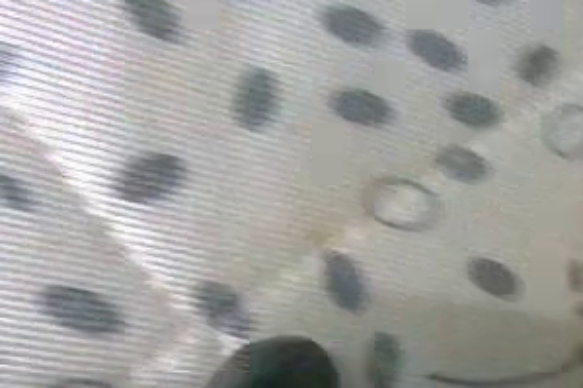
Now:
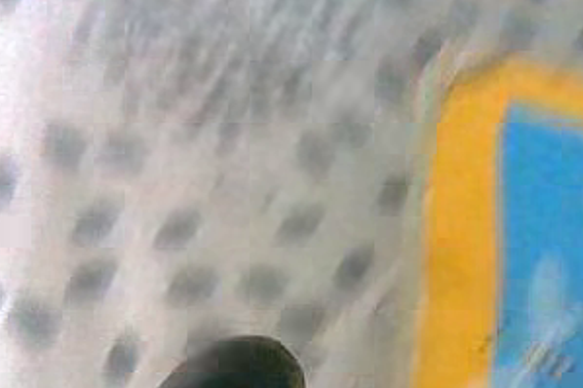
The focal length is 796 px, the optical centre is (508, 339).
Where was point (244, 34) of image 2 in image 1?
out of view
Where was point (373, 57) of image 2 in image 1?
out of view
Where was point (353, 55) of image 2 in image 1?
out of view
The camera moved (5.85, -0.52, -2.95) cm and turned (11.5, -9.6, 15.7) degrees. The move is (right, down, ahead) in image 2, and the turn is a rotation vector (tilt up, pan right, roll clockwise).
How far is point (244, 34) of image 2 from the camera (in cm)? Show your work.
Match in image 1: out of view, so can't triangulate
Depth by eye ≈ 15.4 cm
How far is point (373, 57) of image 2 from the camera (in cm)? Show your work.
Match in image 1: out of view, so can't triangulate
Depth by eye ≈ 16.0 cm
